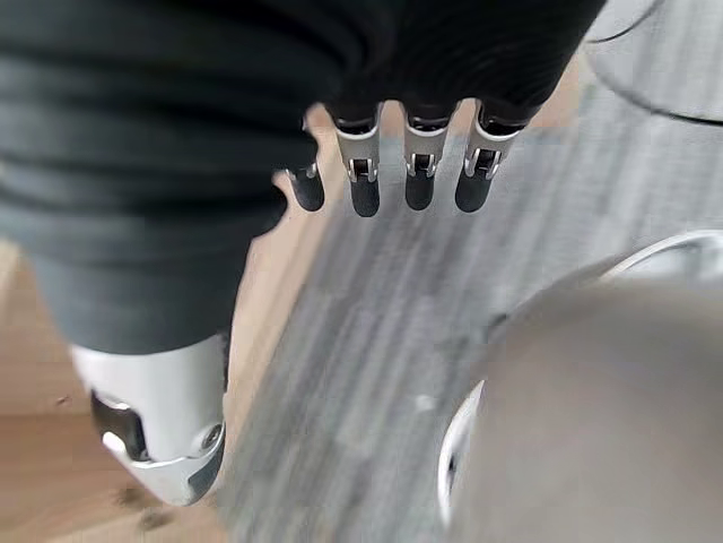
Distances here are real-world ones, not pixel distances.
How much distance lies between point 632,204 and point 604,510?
2.145 feet

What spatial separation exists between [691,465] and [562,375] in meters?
0.04

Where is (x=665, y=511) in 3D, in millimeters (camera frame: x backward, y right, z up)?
(-93, 86, -59)

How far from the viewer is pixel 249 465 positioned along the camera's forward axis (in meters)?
0.75

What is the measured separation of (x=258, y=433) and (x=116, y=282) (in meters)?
0.79

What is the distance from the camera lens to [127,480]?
63.7cm

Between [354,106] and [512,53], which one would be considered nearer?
[512,53]

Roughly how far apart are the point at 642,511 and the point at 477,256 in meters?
0.60

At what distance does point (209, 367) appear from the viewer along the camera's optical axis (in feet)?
0.21

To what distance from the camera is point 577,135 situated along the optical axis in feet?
2.08

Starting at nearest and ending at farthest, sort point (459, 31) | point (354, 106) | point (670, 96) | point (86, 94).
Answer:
1. point (86, 94)
2. point (459, 31)
3. point (354, 106)
4. point (670, 96)

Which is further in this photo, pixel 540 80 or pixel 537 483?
pixel 537 483

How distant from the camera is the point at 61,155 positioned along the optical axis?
4.1cm

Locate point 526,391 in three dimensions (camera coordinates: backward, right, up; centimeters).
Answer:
(-14.3, 7.3, -4.1)

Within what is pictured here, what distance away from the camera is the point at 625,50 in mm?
630

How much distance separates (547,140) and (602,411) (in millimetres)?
679

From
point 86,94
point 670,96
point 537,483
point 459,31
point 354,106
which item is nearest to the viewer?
point 86,94

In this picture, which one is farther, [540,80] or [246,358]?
[246,358]

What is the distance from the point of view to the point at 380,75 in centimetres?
7.0

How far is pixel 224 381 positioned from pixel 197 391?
16 millimetres

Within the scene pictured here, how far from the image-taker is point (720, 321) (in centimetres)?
11.4

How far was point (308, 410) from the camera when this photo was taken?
72.6 cm

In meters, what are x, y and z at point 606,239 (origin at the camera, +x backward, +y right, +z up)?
(-0.587, 0.431, 0.081)
